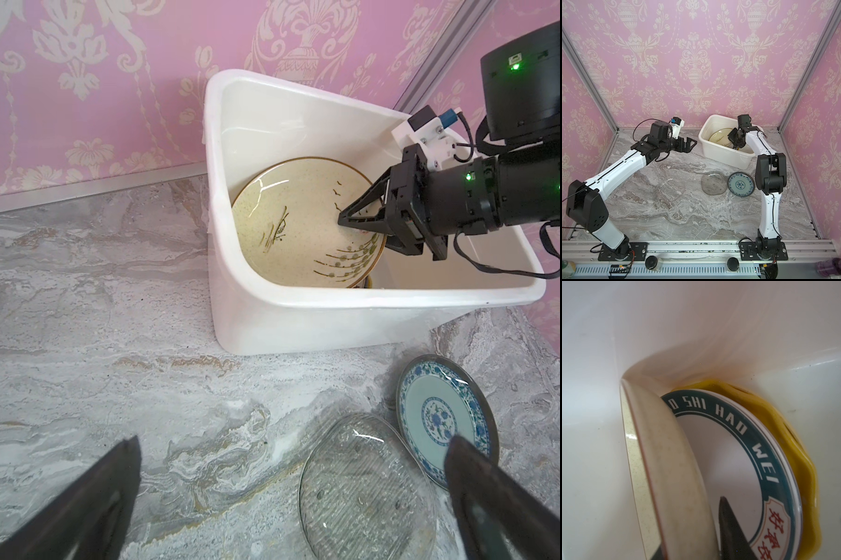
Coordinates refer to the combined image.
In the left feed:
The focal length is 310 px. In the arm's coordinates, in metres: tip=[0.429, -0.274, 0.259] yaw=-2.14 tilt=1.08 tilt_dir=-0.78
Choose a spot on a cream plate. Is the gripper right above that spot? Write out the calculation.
Cream plate: at (294, 217)
Going straight down, the gripper lands at: (197, 480)
Gap right in the picture ~ 0.064 m
Gap up in the picture ~ 0.247 m
Picture right, in the arm's axes = (cos(yaw), sin(yaw)) = (cos(-2.14), sin(-2.14)) = (-0.539, -0.842)
Picture up, in the arm's axes = (-sin(yaw), cos(yaw)) = (0.842, -0.539)
Move = gap right * picture right + gap up * picture up = 0.064 * (-0.539, -0.842) + 0.247 * (0.842, -0.539) = (0.173, -0.187) m
Goal = tip + move = (0.429, -0.274) + (0.173, -0.187) = (0.602, -0.461) m
Distance to move = sqrt(0.173**2 + (-0.187)**2) = 0.255 m
Lined up (within 0.02 m)? 0.255 >= 0.02, so no
